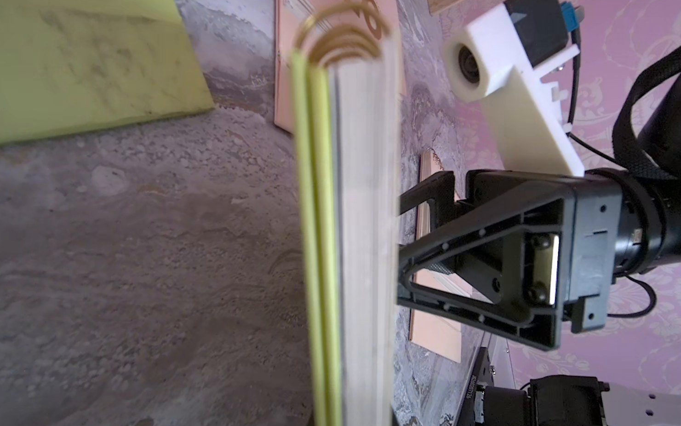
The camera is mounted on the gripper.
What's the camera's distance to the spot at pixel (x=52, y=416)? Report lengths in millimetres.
91
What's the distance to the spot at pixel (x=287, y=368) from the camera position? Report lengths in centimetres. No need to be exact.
16
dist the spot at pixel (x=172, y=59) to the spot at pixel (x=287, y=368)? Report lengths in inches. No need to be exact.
6
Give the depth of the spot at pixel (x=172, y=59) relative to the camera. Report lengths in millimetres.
136
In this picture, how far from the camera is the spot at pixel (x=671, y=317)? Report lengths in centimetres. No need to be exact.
53
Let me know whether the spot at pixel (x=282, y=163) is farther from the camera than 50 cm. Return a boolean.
false
